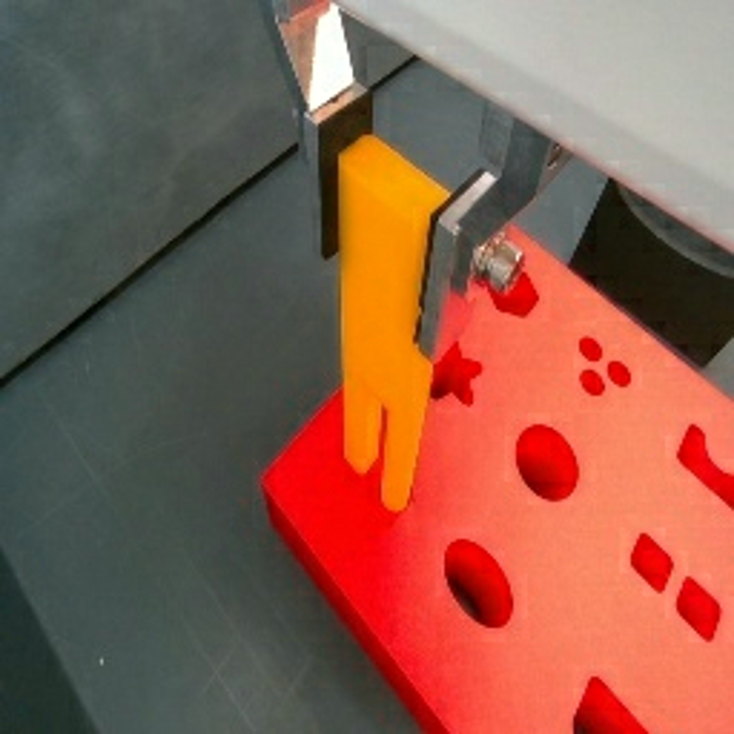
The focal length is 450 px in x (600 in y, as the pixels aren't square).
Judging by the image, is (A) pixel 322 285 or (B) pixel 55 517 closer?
(B) pixel 55 517

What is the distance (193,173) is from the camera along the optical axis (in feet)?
1.232

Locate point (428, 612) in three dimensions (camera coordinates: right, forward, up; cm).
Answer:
(3.4, 21.6, -8.8)

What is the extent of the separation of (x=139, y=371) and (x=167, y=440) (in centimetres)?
5.1

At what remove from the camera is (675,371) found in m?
0.285

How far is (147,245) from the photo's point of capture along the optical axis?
357 mm

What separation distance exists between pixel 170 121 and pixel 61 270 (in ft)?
0.399

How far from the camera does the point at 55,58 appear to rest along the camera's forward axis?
0.312 meters

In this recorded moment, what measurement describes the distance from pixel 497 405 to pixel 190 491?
0.196 metres

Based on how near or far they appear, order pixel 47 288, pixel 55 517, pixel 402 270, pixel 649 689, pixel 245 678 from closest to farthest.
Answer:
pixel 402 270 → pixel 649 689 → pixel 245 678 → pixel 55 517 → pixel 47 288

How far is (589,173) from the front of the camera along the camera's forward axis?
1.465 ft

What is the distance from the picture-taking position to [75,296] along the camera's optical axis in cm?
32.9

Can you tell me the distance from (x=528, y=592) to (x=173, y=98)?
36.8cm

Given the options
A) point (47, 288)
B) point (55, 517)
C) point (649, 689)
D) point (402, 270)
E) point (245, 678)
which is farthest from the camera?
point (47, 288)

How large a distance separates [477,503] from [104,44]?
13.98 inches

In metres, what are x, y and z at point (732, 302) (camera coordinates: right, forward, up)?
(0.267, 0.318, 0.036)

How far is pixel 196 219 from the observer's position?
1.247ft

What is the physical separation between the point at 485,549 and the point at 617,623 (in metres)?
0.067

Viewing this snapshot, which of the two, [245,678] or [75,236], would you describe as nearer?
[245,678]

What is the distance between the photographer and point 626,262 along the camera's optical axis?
0.354m

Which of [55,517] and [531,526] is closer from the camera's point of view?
[531,526]

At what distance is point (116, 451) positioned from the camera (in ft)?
0.968

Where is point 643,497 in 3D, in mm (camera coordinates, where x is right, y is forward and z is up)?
(158, 247, -53)
